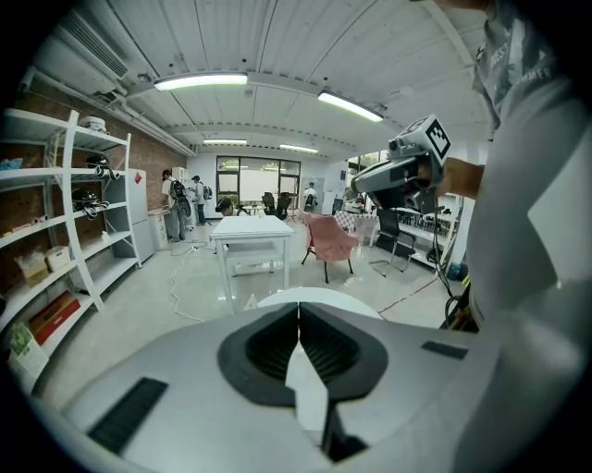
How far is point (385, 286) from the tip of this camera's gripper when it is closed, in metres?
1.919

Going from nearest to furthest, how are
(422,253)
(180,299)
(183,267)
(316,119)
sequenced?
(180,299), (183,267), (422,253), (316,119)

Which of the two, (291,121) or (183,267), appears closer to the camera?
(183,267)

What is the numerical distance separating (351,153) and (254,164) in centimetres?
335.3

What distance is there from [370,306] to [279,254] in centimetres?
107.9

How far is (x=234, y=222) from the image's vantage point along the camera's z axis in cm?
116.0

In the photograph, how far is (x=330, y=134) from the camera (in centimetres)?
321.0

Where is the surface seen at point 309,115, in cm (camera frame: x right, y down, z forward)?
(25.6, -253.8, 235.2)

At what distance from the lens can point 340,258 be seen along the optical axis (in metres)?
1.651

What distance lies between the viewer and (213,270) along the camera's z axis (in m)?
1.667

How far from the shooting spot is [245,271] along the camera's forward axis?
5.807 feet

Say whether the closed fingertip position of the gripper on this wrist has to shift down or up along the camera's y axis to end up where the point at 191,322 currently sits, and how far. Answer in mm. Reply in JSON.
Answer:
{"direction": "down", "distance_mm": 667}

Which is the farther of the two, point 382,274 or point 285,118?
point 285,118

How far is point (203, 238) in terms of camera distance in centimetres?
277.5

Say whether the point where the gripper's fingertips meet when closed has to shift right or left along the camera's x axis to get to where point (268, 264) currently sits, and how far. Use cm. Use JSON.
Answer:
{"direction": "left", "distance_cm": 42.7}

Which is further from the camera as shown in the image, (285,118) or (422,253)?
(285,118)

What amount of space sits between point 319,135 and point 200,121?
304.4cm

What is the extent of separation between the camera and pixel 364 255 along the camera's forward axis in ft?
8.178

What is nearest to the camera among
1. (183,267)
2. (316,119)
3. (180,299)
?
(180,299)

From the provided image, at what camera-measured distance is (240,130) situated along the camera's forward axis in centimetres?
275.2

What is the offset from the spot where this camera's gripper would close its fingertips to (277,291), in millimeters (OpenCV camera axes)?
(-229, 560, 1340)

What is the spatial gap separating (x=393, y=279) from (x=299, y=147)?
13.042ft

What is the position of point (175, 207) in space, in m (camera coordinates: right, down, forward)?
(-2.640, -0.617, 2.403)

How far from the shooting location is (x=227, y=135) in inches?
121.70

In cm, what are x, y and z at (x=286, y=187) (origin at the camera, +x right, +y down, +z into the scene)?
(-39.6, -174.9, 488.6)

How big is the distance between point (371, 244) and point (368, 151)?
119.05 inches

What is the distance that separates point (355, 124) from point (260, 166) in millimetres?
3249
